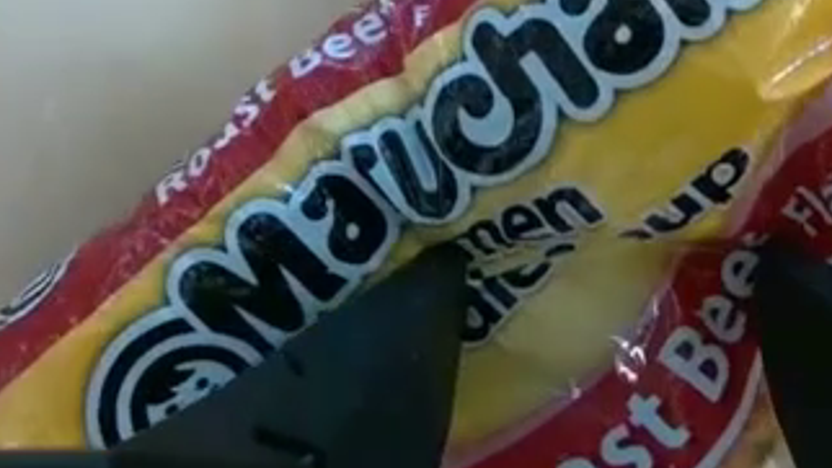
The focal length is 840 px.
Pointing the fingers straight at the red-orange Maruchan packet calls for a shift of 4 mm to the right and 32 mm up.
